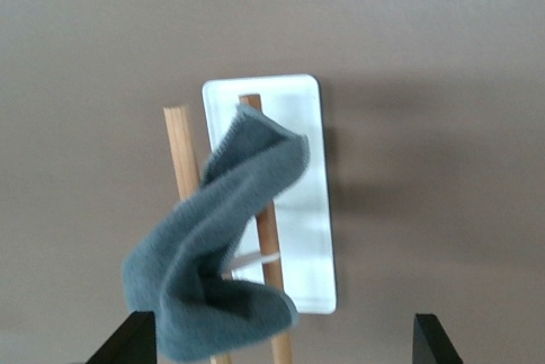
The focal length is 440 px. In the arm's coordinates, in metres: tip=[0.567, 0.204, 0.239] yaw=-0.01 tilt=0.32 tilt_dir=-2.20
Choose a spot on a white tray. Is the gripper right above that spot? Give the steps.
White tray: at (301, 209)
Spot straight below the gripper: (353, 136)
Offset right in the image: about -0.048 m
Offset up in the image: about -0.071 m
Image right, in the arm's axes = (cos(yaw), sin(yaw)) = (cos(-0.01), sin(-0.01)) = (1.000, -0.010)
Image up, in the arm's axes = (-sin(yaw), cos(yaw)) = (0.010, 1.000)
Move = offset right * image right + offset up * image up = -0.048 * (1.000, -0.010) + (-0.071) * (0.010, 1.000) = (-0.049, -0.071) m
Target = tip + move = (0.567, 0.204) + (-0.049, -0.071) = (0.518, 0.133) m
Distance to move = sqrt((-0.049)^2 + (-0.071)^2) = 0.086 m
Lined up (within 0.02 m)? 0.086 >= 0.02, so no
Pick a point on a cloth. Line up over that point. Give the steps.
Cloth: at (219, 255)
Spot straight below the gripper: (353, 136)
Offset right in the image: about -0.067 m
Offset up in the image: about -0.033 m
Image right, in the arm's axes = (cos(yaw), sin(yaw)) = (cos(-0.01), sin(-0.01)) = (1.000, -0.010)
Image up, in the arm's axes = (-sin(yaw), cos(yaw)) = (0.010, 1.000)
Move = offset right * image right + offset up * image up = -0.067 * (1.000, -0.010) + (-0.033) * (0.010, 1.000) = (-0.067, -0.032) m
Target = tip + move = (0.567, 0.204) + (-0.067, -0.032) = (0.500, 0.172) m
Distance to move = sqrt((-0.067)^2 + (-0.032)^2) = 0.074 m
Already lined up (within 0.02 m)? 0.074 >= 0.02, so no
